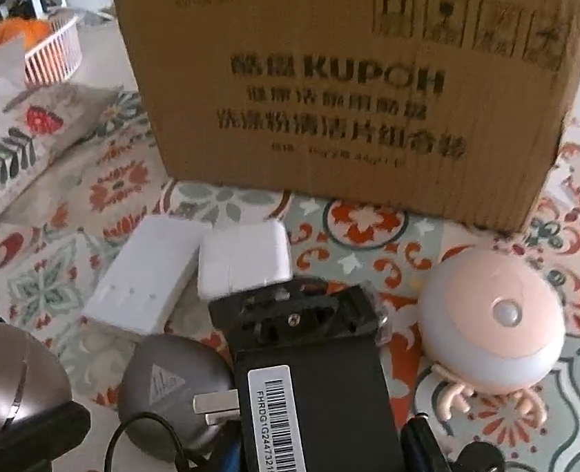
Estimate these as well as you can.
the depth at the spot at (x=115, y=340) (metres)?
Around 0.208 metres.
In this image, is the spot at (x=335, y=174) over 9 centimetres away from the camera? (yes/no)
Yes.
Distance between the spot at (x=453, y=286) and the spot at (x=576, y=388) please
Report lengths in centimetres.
Around 8.1 centimetres.
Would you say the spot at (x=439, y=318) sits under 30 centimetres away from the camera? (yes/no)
Yes.
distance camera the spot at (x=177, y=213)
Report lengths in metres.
Around 0.268 metres.
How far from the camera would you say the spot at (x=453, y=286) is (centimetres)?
Around 17.0 centimetres.
